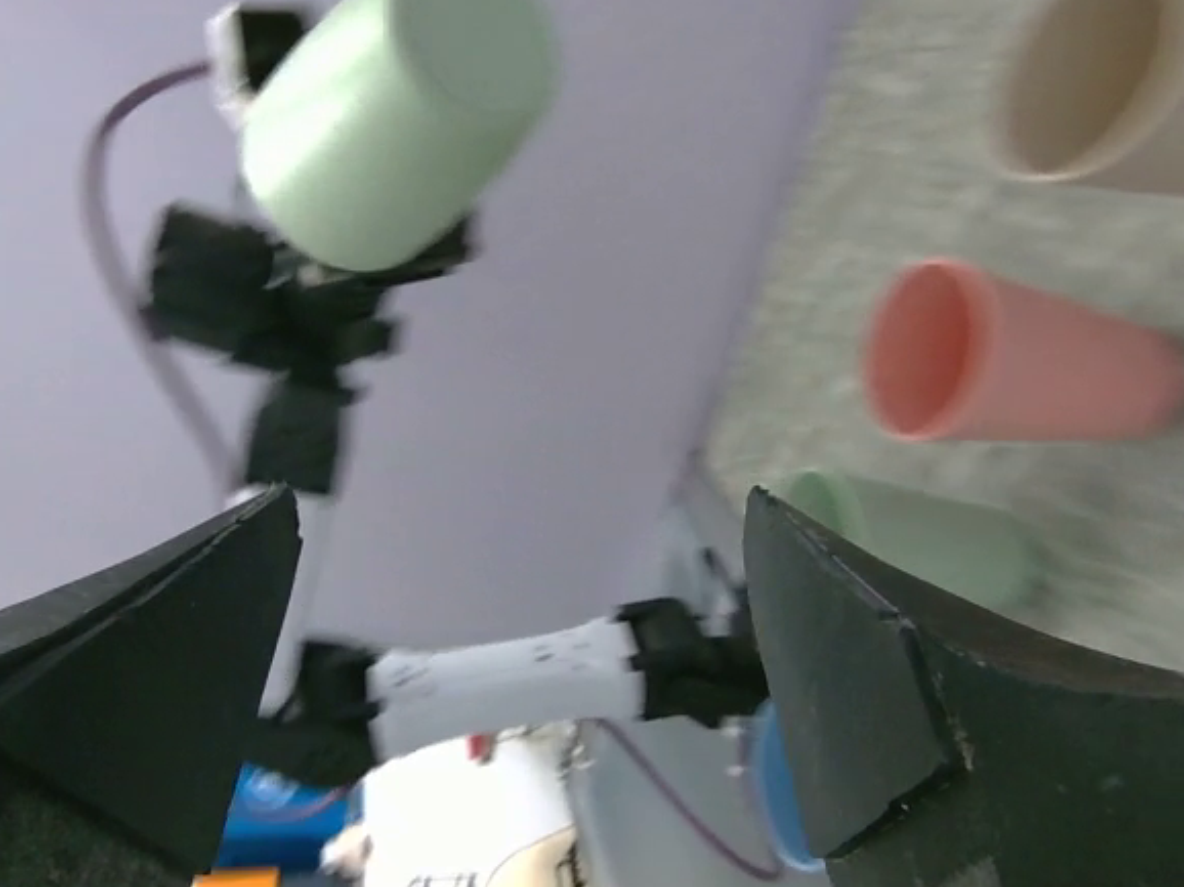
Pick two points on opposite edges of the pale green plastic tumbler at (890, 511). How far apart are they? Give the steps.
Actual size ≈ 14.9 cm
Edge pixels: (801, 471), (1038, 579)
Size in the image = sqrt((1038 - 801)^2 + (579 - 471)^2) = 260 px
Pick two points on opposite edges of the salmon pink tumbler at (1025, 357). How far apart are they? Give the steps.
Actual size ≈ 7.1 cm
Edge pixels: (1025, 287), (1025, 439)
Size in the image = 439 - 287 = 152 px
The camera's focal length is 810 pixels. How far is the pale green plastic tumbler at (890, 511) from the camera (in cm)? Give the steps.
Distance from the camera = focal length * actual size / size in the image = 810 * 14.9 / 260 = 46.4 cm
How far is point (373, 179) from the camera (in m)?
0.244
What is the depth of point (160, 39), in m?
0.636
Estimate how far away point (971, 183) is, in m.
0.532
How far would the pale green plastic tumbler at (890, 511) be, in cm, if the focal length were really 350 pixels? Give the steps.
Distance from the camera = focal length * actual size / size in the image = 350 * 14.9 / 260 = 20.1 cm
